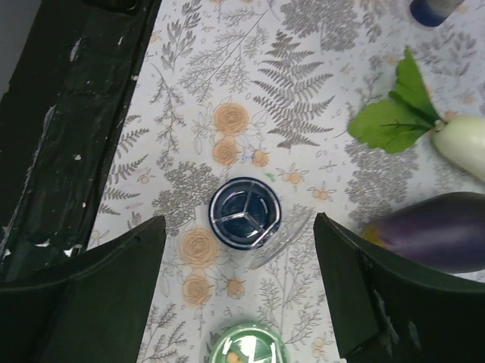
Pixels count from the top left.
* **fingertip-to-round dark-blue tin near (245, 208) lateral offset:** 0.3 cm to the right
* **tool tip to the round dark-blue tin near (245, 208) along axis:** 10.0 cm
